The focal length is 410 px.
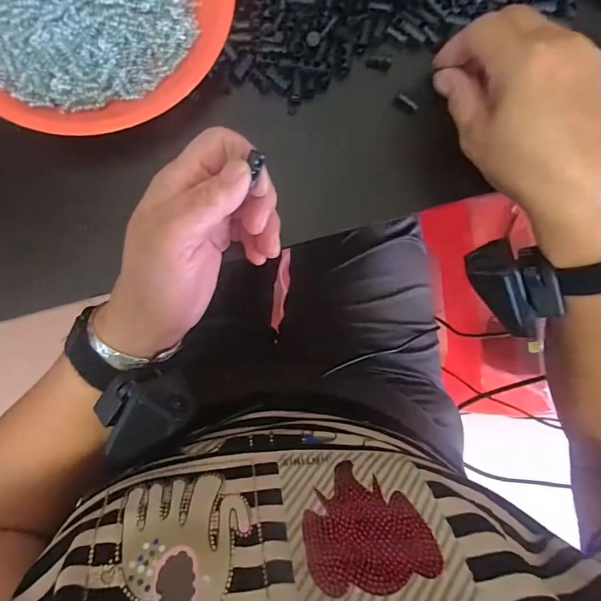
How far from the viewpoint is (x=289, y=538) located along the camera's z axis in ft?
0.643

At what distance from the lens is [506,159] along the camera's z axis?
0.255 m

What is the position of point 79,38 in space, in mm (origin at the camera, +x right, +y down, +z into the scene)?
(-145, -171, 239)

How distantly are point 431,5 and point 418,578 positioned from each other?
33.6 centimetres

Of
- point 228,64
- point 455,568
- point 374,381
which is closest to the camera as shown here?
point 455,568

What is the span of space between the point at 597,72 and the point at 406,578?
0.895 feet

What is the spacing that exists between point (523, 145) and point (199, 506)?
0.261m

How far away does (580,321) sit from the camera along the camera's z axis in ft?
0.995

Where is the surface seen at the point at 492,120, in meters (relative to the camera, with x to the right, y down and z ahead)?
(0.106, -0.104, 0.251)

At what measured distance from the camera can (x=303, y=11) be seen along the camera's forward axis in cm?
27.1

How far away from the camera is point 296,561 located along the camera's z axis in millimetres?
188

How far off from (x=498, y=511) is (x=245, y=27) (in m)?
0.331

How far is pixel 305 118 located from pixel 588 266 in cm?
26.0

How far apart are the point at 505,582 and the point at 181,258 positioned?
0.199 meters

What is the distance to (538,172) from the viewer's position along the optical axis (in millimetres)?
248

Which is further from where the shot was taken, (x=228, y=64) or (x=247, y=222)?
(x=228, y=64)

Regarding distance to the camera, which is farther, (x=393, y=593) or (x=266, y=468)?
(x=266, y=468)

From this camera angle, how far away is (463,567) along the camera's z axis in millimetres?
197

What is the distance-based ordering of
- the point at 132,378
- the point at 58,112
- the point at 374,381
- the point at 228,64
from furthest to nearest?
the point at 374,381, the point at 228,64, the point at 58,112, the point at 132,378

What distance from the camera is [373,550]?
0.647 ft

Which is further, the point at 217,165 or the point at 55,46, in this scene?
the point at 55,46

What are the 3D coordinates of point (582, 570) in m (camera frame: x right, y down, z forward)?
(0.122, 0.120, 0.211)

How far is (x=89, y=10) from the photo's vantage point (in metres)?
0.242
